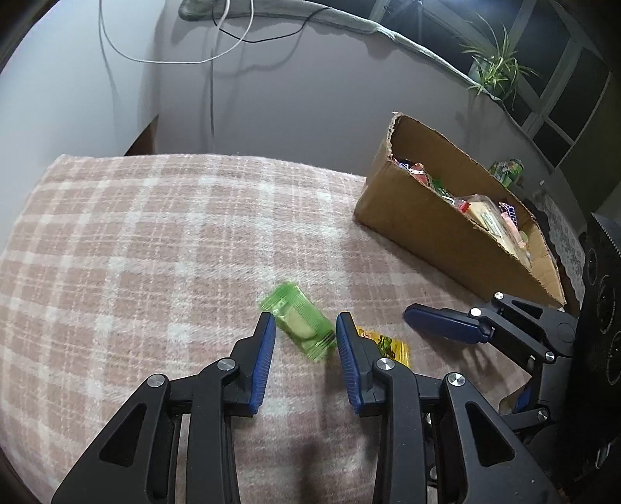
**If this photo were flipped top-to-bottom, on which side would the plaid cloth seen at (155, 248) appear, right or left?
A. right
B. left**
B. left

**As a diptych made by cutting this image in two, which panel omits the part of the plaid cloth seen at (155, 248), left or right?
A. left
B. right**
B. right

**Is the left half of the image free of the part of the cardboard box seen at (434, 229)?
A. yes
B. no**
A. yes

